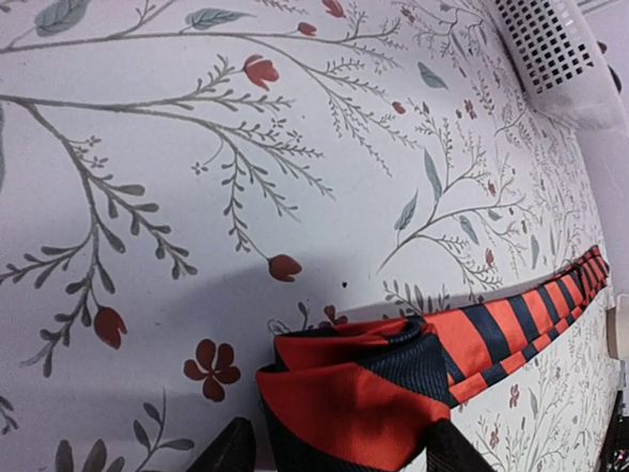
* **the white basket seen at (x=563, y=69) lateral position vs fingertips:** right: 0.236 m
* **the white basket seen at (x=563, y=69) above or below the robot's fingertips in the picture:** above
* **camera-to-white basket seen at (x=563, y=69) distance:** 0.302 m
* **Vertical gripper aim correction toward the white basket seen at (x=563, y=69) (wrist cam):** up
